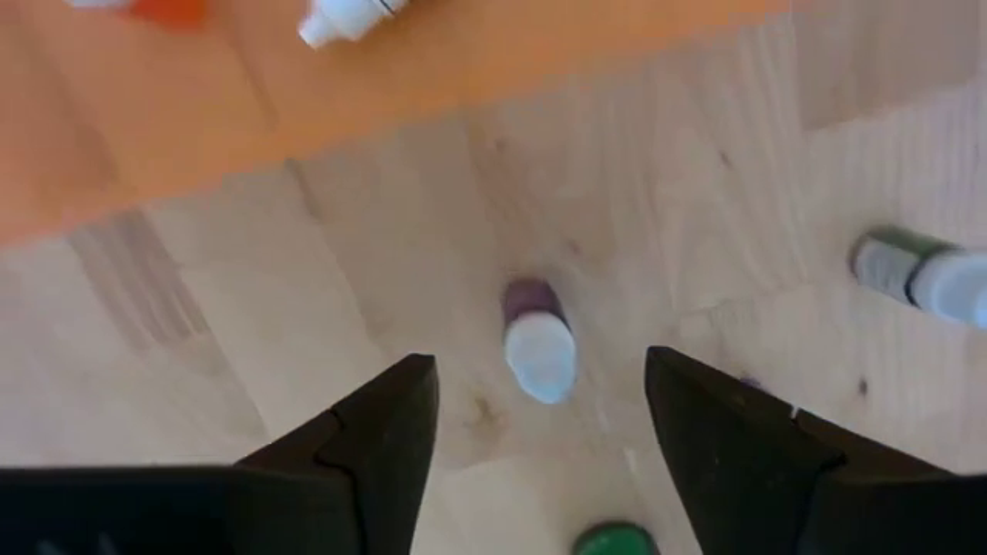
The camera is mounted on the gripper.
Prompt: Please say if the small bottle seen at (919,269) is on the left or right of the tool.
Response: Right, that's it.

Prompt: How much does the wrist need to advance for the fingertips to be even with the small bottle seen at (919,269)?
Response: 3.0 cm more.

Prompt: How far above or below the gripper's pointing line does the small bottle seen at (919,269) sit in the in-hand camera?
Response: Go 1.2 cm up.

